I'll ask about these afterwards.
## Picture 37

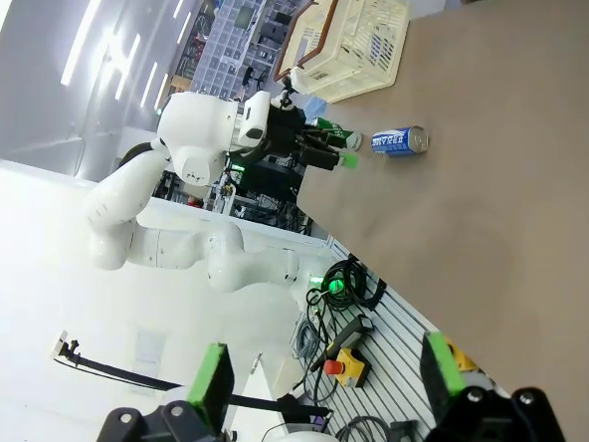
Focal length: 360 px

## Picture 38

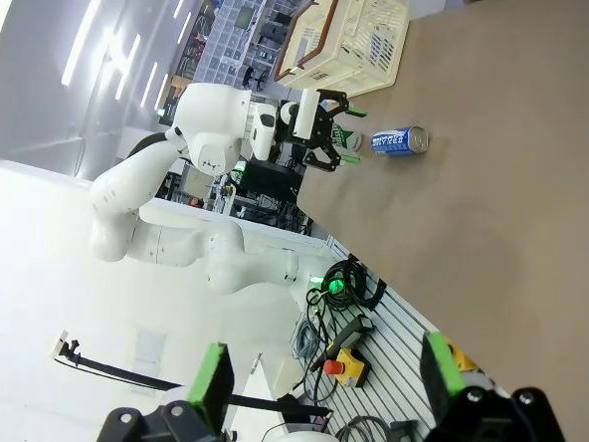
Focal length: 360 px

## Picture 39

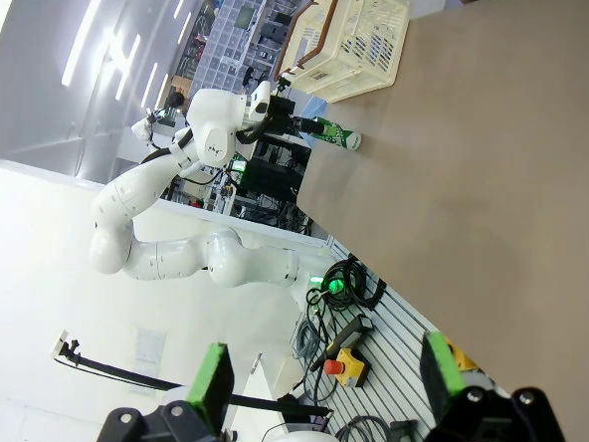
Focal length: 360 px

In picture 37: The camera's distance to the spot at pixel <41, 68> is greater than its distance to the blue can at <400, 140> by 148.4 centimetres.
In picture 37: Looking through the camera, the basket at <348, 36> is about 76.1 centimetres away.
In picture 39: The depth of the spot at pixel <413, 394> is 66.1 centimetres.
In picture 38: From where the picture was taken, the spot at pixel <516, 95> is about 46.8 centimetres away.
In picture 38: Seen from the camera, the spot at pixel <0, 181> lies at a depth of 108.3 centimetres.
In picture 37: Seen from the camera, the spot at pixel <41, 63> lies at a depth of 216.7 centimetres.
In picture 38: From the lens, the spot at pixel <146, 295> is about 129.7 centimetres away.
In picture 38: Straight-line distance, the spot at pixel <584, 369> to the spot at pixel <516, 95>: 40.4 centimetres.
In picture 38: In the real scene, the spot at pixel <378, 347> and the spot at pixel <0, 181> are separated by 146.2 centimetres, point to point.
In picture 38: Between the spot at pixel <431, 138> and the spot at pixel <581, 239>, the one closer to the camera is the spot at pixel <581, 239>.
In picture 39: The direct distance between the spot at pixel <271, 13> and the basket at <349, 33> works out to 418.2 centimetres.
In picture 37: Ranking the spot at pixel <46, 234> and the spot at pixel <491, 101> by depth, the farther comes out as the spot at pixel <46, 234>.
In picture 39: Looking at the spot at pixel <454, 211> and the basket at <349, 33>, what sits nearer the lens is the spot at pixel <454, 211>.
